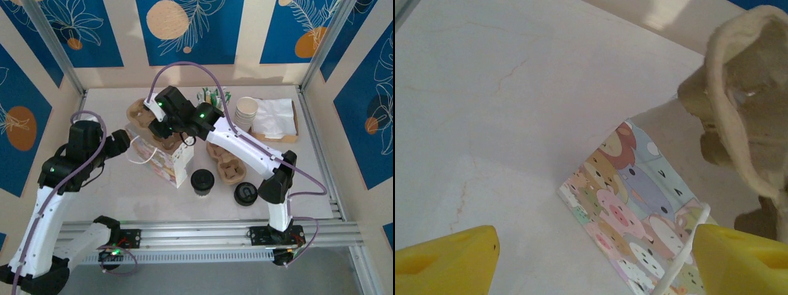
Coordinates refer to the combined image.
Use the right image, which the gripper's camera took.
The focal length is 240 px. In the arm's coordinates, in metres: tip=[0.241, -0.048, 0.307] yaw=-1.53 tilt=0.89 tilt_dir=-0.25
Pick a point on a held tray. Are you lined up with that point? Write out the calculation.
Held tray: at (748, 104)
Spot straight below the gripper: (527, 245)
Offset right in the picture ≈ 0.128 m
Offset up in the picture ≈ 0.093 m
Picture right, in the arm's axes = (cos(yaw), sin(yaw)) = (cos(-1.53), sin(-1.53)) = (0.041, -0.999)
Picture up, in the arm's axes = (-sin(yaw), cos(yaw)) = (0.999, 0.041)
Move = offset right * picture right + offset up * picture up = 0.128 * (0.041, -0.999) + 0.093 * (0.999, 0.041) = (0.098, -0.124) m
Target = tip + move = (0.241, -0.048) + (0.098, -0.124) = (0.339, -0.172) m
Length of the move = sqrt(0.098^2 + (-0.124)^2) = 0.158 m
Lined up (within 0.02 m)? 0.158 >= 0.02, so no
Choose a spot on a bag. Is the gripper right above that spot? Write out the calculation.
Bag: at (637, 209)
Spot straight below the gripper: (527, 245)
Offset right in the picture ≈ 0.077 m
Offset up in the picture ≈ 0.027 m
Picture right, in the arm's axes = (cos(yaw), sin(yaw)) = (cos(-1.53), sin(-1.53)) = (0.041, -0.999)
Picture up, in the arm's axes = (-sin(yaw), cos(yaw)) = (0.999, 0.041)
Move = offset right * picture right + offset up * picture up = 0.077 * (0.041, -0.999) + 0.027 * (0.999, 0.041) = (0.030, -0.076) m
Target = tip + move = (0.241, -0.048) + (0.030, -0.076) = (0.271, -0.124) m
Length of the move = sqrt(0.030^2 + (-0.076)^2) = 0.082 m
Lined up (within 0.02 m)? 0.082 >= 0.02, so no
